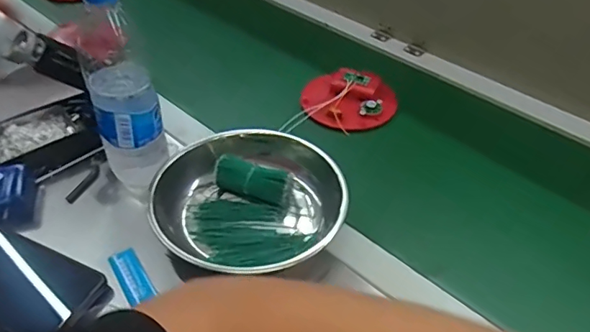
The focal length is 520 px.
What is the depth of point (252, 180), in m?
0.515
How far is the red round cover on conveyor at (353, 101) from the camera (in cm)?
65.3
